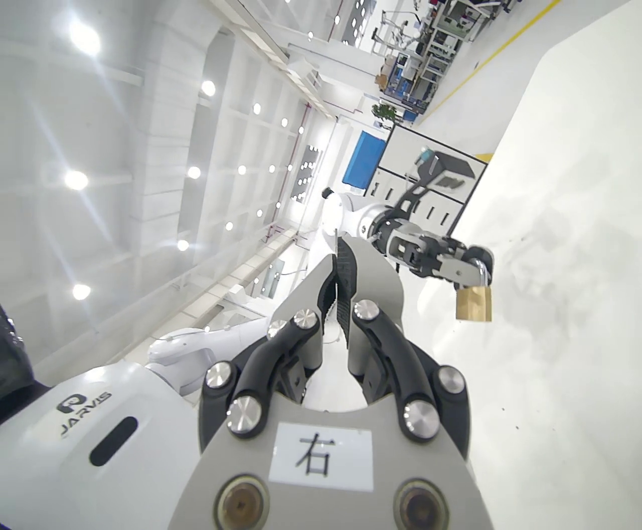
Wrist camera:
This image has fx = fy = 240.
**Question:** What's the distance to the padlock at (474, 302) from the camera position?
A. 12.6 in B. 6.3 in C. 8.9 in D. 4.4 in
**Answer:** C

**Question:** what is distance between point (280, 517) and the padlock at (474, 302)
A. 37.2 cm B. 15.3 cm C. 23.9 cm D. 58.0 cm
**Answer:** C

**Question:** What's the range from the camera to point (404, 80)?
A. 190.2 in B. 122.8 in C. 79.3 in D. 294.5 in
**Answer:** A

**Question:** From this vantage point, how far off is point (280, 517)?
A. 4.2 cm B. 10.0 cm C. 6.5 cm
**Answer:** A

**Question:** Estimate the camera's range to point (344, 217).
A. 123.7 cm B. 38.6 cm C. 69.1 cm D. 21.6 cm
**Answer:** B

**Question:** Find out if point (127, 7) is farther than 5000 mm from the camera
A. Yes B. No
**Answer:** B

